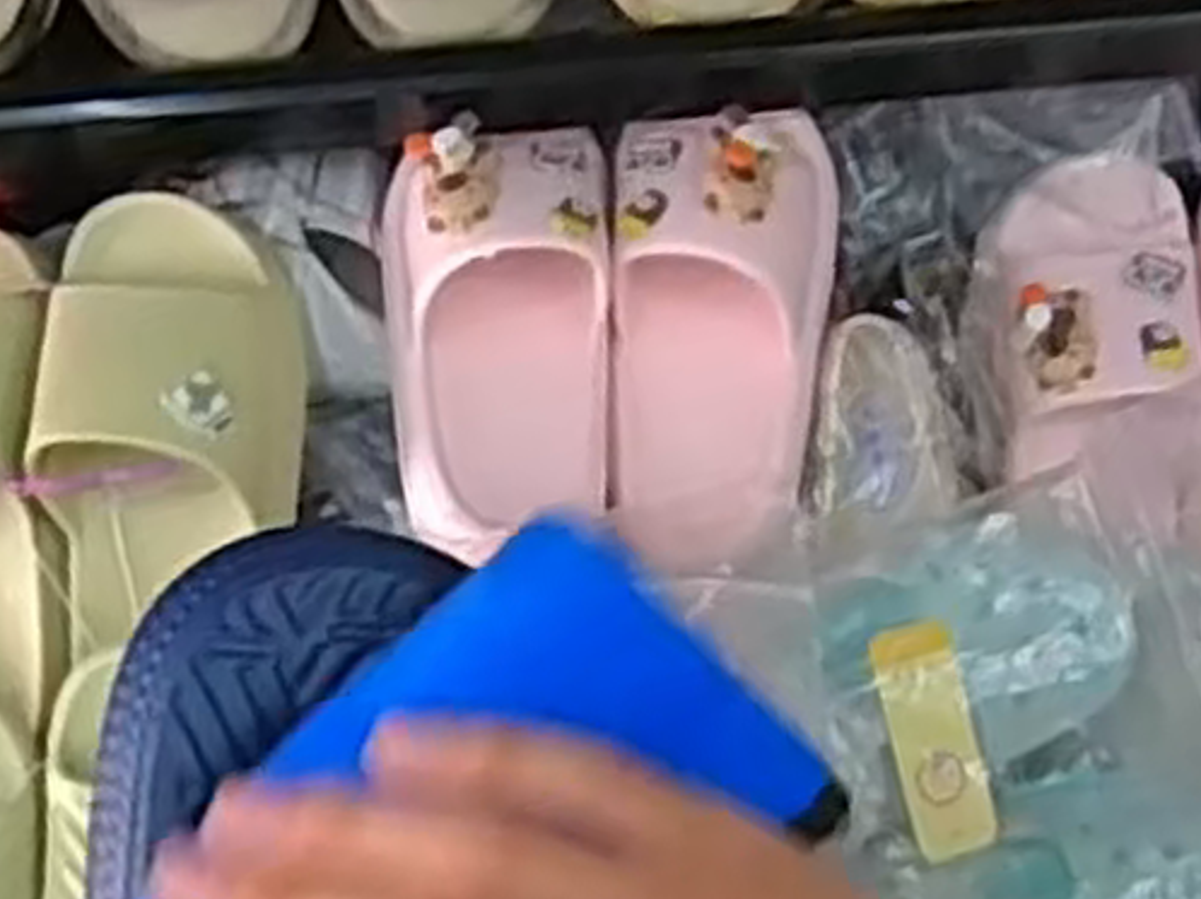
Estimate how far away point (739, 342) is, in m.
0.75
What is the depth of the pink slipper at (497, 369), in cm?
75.9
